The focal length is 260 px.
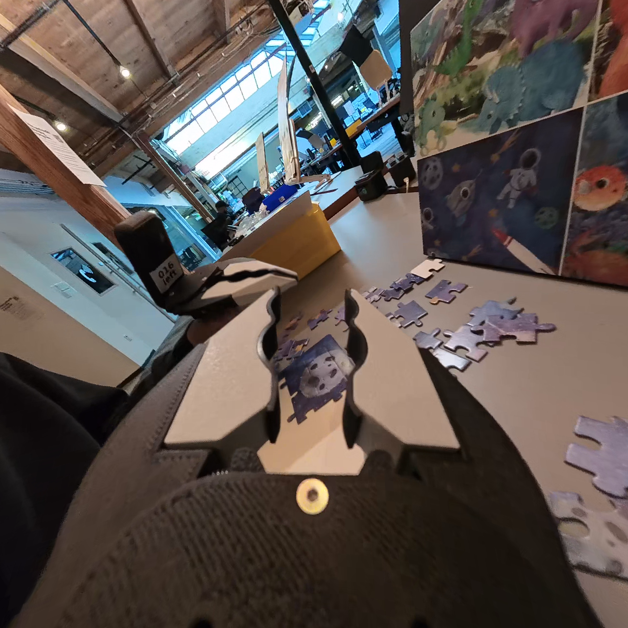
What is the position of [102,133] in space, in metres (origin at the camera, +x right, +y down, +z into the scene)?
(-3.821, -3.271, 4.768)

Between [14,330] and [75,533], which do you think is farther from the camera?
[14,330]

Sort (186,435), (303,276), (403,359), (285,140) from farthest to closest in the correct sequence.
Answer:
(285,140), (303,276), (403,359), (186,435)

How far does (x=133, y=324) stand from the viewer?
4.368 m

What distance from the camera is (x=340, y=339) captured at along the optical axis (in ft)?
1.044

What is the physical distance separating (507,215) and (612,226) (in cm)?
6.9

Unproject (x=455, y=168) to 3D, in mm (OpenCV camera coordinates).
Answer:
(137, -140, 254)

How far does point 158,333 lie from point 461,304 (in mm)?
5389

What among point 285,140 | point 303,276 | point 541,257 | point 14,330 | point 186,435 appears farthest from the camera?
point 14,330

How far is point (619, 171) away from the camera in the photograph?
6.12 inches

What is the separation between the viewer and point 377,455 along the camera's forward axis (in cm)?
6.0

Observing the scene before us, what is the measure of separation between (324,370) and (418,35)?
0.336 m

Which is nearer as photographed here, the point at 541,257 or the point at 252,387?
the point at 252,387

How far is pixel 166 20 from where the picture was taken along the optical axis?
3869 mm

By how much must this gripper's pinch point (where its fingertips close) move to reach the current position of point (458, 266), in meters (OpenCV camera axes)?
(0.158, -0.037, 0.135)

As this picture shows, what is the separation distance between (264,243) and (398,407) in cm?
45.9

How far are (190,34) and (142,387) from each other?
653.3 centimetres

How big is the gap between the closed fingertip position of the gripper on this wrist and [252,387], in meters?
0.086

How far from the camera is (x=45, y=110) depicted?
3.644 m

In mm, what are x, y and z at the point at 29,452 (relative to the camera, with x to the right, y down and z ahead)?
(-276, 134, 256)

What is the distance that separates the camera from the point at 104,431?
0.350 meters

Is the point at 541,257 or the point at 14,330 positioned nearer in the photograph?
the point at 541,257

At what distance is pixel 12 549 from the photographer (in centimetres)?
20.7

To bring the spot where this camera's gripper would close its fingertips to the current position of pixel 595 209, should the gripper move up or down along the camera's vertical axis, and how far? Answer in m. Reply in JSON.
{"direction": "up", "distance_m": 0.053}

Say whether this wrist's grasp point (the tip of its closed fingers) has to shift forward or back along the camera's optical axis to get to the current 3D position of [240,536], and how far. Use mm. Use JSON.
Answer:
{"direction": "back", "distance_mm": 108}

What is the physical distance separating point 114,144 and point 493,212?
6.892m

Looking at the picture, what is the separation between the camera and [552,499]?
0.406 ft
